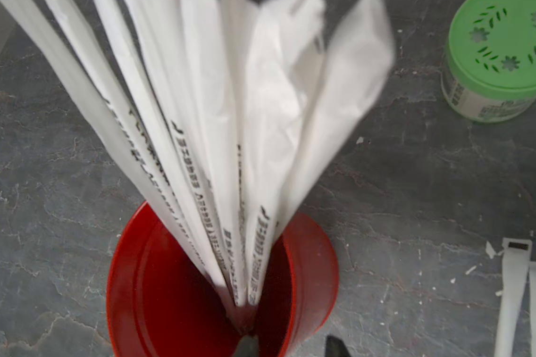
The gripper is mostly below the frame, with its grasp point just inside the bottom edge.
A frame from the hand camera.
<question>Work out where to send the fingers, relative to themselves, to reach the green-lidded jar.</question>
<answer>Move the gripper 5.0 in to the right, 2.8 in up and 5.3 in forward.</answer>
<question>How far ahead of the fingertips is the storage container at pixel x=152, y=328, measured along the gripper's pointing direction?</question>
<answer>1.8 in.</answer>
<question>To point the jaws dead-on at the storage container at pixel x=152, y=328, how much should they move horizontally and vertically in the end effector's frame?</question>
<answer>Aligning the claw with the storage container at pixel x=152, y=328 in the gripper's own frame takes 2.9 in to the left and 1.9 in down.</answer>
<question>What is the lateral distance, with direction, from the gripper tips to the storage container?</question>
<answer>About 2.9 in to the left.</answer>
